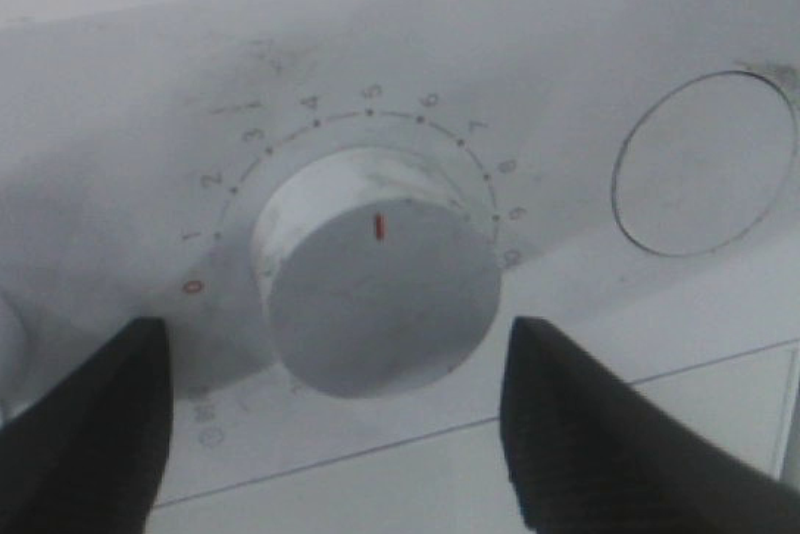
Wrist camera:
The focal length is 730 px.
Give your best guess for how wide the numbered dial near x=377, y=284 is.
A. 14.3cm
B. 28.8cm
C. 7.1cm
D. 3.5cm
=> D
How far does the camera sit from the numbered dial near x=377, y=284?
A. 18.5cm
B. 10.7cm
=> B
